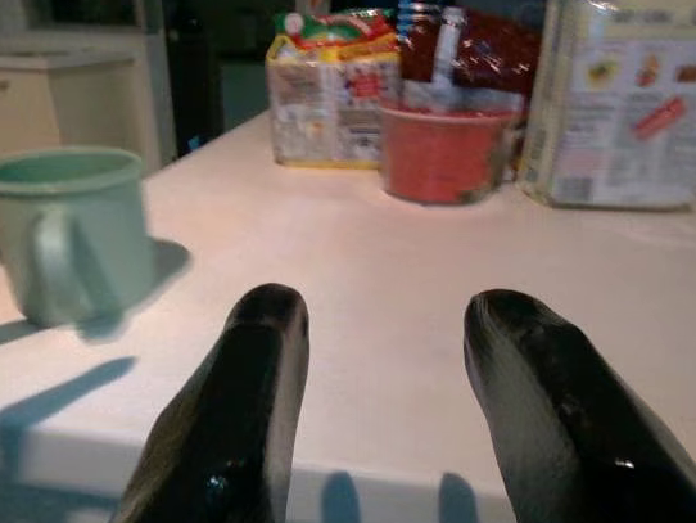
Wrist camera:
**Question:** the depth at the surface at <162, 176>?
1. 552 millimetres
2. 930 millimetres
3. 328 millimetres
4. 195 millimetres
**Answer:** 1. 552 millimetres

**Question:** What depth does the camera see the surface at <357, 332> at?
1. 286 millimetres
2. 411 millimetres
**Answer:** 1. 286 millimetres

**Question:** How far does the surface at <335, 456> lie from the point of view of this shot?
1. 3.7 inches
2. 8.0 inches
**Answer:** 2. 8.0 inches

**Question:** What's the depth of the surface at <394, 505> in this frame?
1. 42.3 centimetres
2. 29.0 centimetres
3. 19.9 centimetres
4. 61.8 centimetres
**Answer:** 3. 19.9 centimetres

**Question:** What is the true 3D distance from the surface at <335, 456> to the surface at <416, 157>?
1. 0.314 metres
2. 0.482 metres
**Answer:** 1. 0.314 metres

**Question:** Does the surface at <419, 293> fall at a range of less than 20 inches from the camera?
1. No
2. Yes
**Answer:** 2. Yes

